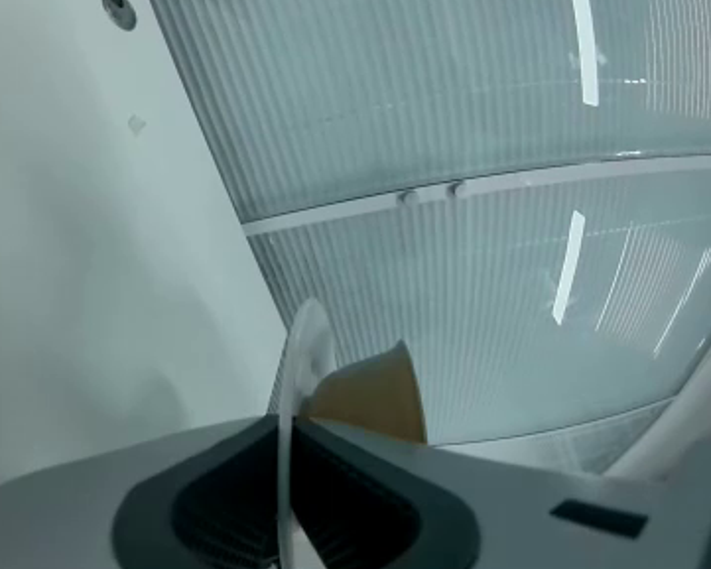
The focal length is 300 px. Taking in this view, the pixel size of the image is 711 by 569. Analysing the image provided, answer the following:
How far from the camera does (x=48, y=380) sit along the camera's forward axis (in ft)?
0.500

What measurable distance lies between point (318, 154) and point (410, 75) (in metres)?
0.223

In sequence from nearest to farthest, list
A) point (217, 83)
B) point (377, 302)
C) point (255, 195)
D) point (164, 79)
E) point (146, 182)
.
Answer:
1. point (146, 182)
2. point (164, 79)
3. point (217, 83)
4. point (255, 195)
5. point (377, 302)

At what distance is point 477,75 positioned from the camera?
1.513ft

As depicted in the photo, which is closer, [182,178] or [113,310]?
[113,310]

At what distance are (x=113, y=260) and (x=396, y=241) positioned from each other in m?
0.543

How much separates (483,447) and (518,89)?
136.4cm

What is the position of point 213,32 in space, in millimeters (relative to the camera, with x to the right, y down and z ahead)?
(-229, -457, 392)

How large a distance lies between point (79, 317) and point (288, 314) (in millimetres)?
603

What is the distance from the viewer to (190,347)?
350mm

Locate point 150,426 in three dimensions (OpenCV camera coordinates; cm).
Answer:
(-21.7, 16.1, 25.8)

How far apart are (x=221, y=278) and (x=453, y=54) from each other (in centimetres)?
55.4

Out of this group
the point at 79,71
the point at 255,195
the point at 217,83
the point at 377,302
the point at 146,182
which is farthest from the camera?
the point at 377,302

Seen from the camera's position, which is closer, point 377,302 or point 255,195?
point 255,195

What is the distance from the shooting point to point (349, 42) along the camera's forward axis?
1.399 ft

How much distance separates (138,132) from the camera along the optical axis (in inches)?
11.01

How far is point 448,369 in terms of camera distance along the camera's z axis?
3.018 ft

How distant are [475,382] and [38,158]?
3.736ft

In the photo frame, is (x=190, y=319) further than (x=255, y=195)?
No

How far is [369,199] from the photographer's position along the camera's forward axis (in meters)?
0.573

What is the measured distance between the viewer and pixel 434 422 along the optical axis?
1123 mm

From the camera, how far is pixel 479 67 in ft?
1.485

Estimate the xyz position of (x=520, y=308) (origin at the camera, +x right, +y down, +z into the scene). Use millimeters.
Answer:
(443, 63, 777)
